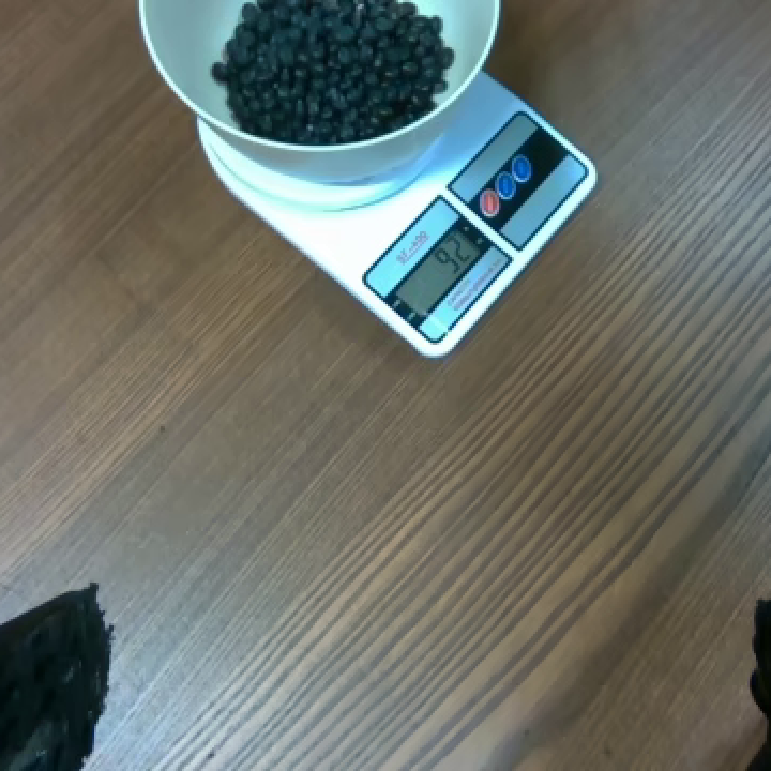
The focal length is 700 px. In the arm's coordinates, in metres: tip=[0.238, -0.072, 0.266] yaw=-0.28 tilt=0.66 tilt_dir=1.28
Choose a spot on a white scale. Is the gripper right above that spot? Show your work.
White scale: pixel (427, 236)
Going straight down, the gripper lands at: (434, 559)
Offset right in the picture ≈ -0.007 m
Offset up in the picture ≈ 0.174 m
Picture right, in the arm's axes = (cos(yaw), sin(yaw)) = (cos(-0.28), sin(-0.28)) = (0.961, -0.276)
Picture up, in the arm's axes = (-sin(yaw), cos(yaw)) = (0.276, 0.961)
Move = offset right * picture right + offset up * picture up = -0.007 * (0.961, -0.276) + 0.174 * (0.276, 0.961) = (0.041, 0.169) m
Target = tip + move = (0.238, -0.072) + (0.041, 0.169) = (0.279, 0.097) m
Distance to move = sqrt(0.041^2 + 0.169^2) = 0.174 m
Lined up (within 0.02 m)? 0.174 >= 0.02, so no
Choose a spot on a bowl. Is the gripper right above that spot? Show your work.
Bowl: pixel (326, 163)
Going straight down, the gripper lands at: (434, 559)
Offset right in the picture ≈ -0.054 m
Offset up in the picture ≈ 0.179 m
Picture right, in the arm's axes = (cos(yaw), sin(yaw)) = (cos(-0.28), sin(-0.28)) = (0.961, -0.276)
Picture up, in the arm's axes = (-sin(yaw), cos(yaw)) = (0.276, 0.961)
Move = offset right * picture right + offset up * picture up = -0.054 * (0.961, -0.276) + 0.179 * (0.276, 0.961) = (-0.002, 0.187) m
Target = tip + move = (0.238, -0.072) + (-0.002, 0.187) = (0.236, 0.115) m
Distance to move = sqrt((-0.002)^2 + 0.187^2) = 0.187 m
Lined up (within 0.02 m)? 0.187 >= 0.02, so no
